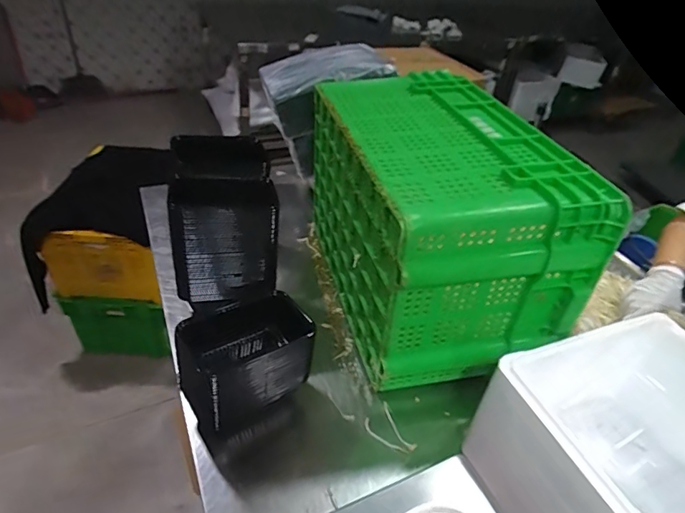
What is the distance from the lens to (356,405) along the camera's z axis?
2.733ft

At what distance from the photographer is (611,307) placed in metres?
1.03

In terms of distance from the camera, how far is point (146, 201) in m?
1.25

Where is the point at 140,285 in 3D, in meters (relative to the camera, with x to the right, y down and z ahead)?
(-0.696, 0.100, 1.586)

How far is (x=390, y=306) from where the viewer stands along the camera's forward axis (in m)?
0.66

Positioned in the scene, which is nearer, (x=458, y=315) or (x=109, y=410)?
(x=458, y=315)

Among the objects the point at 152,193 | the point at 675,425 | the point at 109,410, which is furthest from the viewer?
the point at 109,410

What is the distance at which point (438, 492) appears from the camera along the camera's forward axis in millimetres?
601

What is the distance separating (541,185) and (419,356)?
12.66 inches

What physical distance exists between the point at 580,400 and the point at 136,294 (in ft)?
4.64

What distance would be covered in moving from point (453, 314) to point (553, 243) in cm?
17.5

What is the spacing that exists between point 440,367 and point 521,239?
0.887ft

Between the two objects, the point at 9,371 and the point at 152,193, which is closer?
the point at 152,193

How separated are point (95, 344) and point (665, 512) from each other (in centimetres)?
173.9

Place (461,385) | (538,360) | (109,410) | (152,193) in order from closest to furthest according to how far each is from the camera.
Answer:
(538,360) → (461,385) → (152,193) → (109,410)

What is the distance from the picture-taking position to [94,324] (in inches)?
65.08

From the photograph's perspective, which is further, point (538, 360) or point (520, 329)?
point (520, 329)

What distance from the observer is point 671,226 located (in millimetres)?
1071

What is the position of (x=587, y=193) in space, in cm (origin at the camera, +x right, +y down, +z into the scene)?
(34.1, -8.8, 63.9)

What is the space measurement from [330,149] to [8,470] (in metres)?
1.43

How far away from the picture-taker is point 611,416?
75.2 cm

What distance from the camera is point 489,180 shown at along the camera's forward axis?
2.179 feet

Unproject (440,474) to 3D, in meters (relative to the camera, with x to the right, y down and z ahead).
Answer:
(0.129, 0.288, 0.608)
